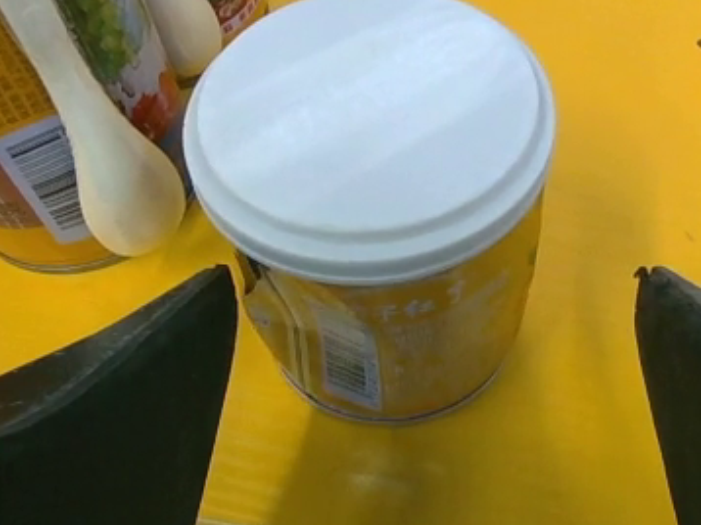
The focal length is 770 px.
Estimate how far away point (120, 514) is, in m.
0.097
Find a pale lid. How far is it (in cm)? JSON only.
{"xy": [371, 132], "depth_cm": 12.8}
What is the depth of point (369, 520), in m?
0.161
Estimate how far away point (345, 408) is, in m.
0.168
